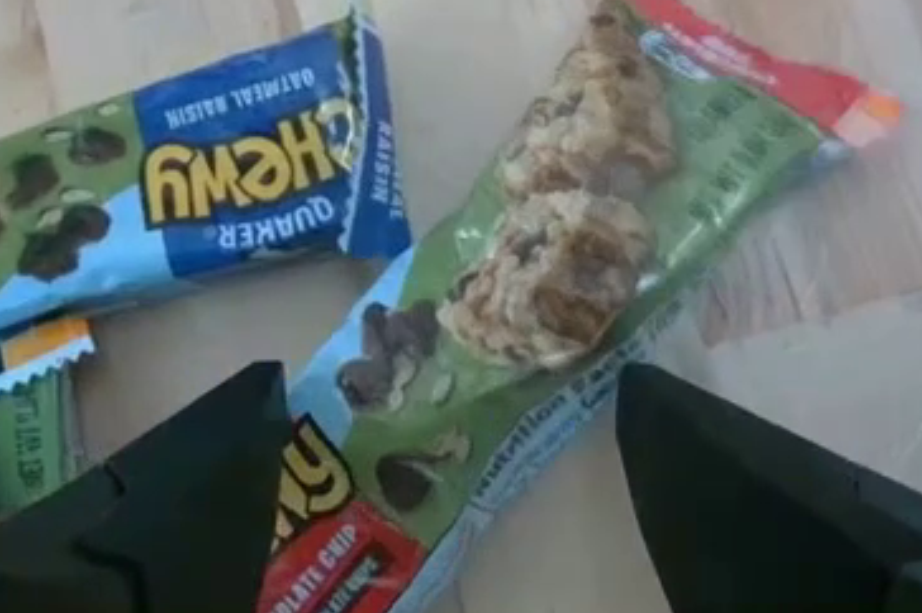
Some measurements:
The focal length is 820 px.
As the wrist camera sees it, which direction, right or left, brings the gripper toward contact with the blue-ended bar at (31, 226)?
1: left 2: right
1
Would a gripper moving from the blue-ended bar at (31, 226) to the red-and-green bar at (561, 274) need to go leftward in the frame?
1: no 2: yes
1
